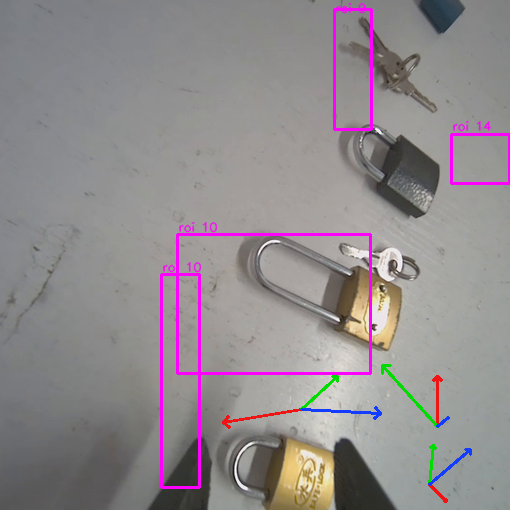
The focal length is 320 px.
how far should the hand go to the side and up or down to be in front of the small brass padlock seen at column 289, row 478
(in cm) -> 1 to the right, 3 down
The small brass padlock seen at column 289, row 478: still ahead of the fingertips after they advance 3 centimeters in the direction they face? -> No
